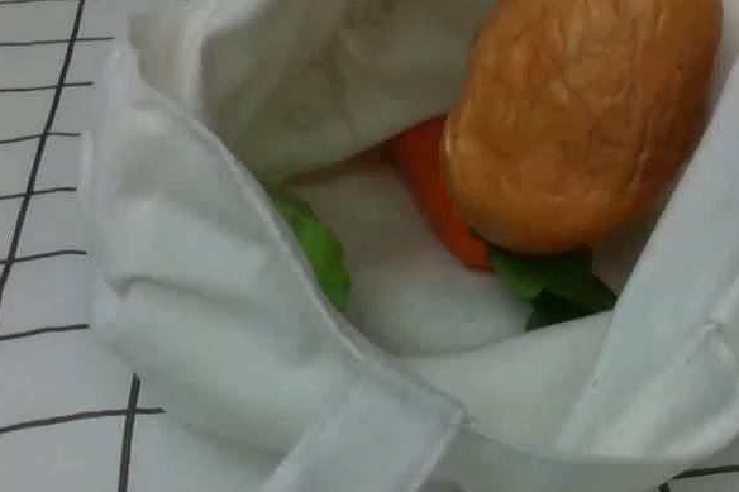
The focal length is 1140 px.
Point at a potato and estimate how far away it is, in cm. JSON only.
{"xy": [583, 67], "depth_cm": 28.1}
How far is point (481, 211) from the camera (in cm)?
30.4
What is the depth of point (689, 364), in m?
0.281
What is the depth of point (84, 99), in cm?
45.3
